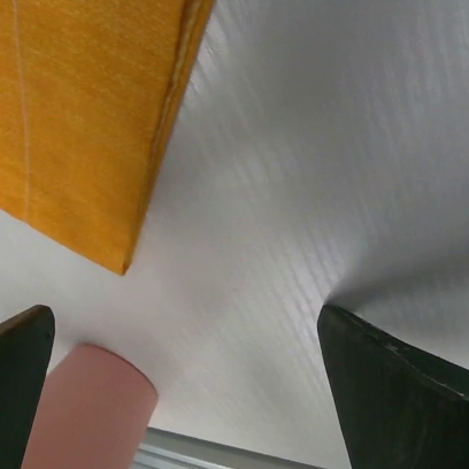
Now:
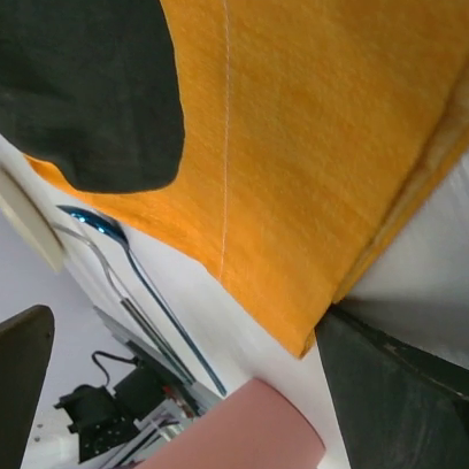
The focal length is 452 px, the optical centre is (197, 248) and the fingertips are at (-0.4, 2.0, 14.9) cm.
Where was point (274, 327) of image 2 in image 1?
[94, 239]
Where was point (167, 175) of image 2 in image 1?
out of view
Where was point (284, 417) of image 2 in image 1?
[114, 374]
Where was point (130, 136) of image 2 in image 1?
out of view
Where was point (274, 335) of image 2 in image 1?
[94, 255]
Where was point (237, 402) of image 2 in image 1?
[62, 382]
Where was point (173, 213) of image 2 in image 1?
out of view
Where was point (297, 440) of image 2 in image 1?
[128, 398]
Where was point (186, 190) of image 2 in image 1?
out of view
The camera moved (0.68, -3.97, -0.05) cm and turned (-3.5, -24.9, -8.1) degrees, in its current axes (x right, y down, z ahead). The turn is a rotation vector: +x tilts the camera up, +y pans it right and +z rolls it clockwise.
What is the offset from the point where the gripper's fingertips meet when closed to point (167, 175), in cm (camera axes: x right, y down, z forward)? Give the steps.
In image 1: out of view, so can't triangulate
Depth ~ 16.5 cm
Right of the camera = (x - centre x) * depth / focal length = (167 - 197) * 16.5 / 452 = -1.1 cm
Down from the camera = (y - centre y) * depth / focal length = (175 - 248) * 16.5 / 452 = -2.7 cm
From the fingertips = (right, down, depth) - fingertips = (-1.1, -2.7, 16.5) - (-0.4, 2.0, 14.9) = (-0.7, -4.7, 1.6) cm
If I closed now, would that point be between the fingertips? no
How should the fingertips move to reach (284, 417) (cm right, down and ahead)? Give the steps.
In image 1: (114, 374)
Lens distortion: small
Corrected for the turn = (114, 374) rotated by (3.5, 24.9, 8.1) degrees = (298, 346)
Disparity in y = 346 - 417 = -71 px
Pixels from centre = 346 - 248 = 98 px
Depth = (focal length * move down - pixels from centre * move ahead) / disparity = (452 * (-3.97) - 98 * (-0.05)) / (-71) = (-1794.44 - (-4.9)) / (-71) = -1789.54 / (-71) = 25.2 cm
Right of the camera = (x - centre x) * depth / focal length = (284 - 197) * 25.2 / 452 = 4.9 cm
Down from the camera = (y - centre y) * depth / focal length = (417 - 248) * 25.2 / 452 = 9.4 cm
From the fingertips = (right, down, depth) - fingertips = (4.9, 9.4, 25.2) - (-0.4, 2.0, 14.9) = (5.3, 7.4, 10.3) cm
If I closed now, would that point be between the fingertips? no
